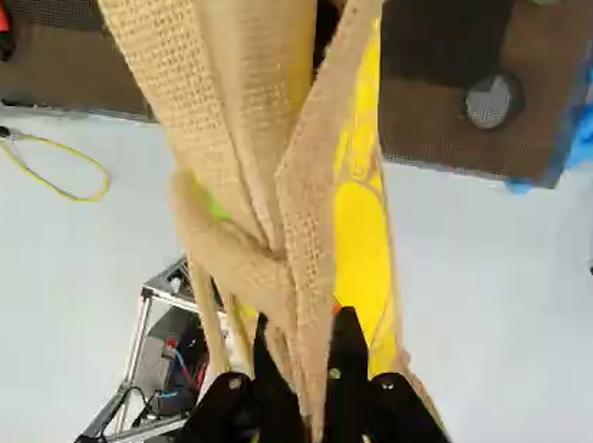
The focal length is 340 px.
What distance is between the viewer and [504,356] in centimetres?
120.7

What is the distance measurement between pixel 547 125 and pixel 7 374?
1.952m

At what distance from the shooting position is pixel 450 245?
1.141 meters

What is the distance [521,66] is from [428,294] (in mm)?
852

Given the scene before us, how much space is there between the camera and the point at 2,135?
1.186m

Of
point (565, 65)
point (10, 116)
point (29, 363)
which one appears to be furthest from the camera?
point (29, 363)

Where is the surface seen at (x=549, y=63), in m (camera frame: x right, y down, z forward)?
(0.367, -0.229, 0.490)

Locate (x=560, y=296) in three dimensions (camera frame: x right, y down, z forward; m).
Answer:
(0.927, 0.263, 1.148)

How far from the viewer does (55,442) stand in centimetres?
145.0

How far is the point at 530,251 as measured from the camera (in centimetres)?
112.6

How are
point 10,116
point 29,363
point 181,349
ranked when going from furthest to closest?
point 29,363
point 10,116
point 181,349

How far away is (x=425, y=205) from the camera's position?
3.671 ft

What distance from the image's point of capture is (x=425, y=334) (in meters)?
1.212

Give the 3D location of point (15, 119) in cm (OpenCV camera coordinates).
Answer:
(-92.8, -33.5, 117.1)

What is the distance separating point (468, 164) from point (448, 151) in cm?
3.7

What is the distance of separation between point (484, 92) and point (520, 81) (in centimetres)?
5.4

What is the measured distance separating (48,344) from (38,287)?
24.1 centimetres

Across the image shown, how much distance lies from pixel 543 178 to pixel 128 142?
3.752 feet

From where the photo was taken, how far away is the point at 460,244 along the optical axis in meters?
1.138

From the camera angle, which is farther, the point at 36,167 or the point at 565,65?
the point at 36,167

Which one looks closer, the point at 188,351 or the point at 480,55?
the point at 480,55

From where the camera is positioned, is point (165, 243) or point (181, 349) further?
point (165, 243)

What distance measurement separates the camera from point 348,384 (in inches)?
4.77
